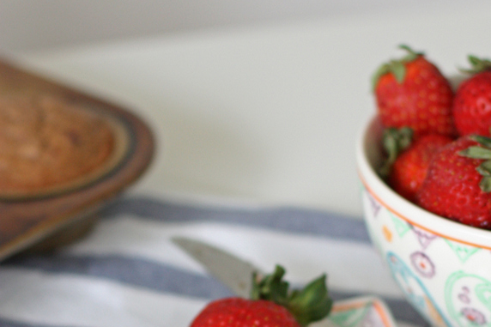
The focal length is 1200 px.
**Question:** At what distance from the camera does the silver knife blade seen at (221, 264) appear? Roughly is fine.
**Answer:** 19in

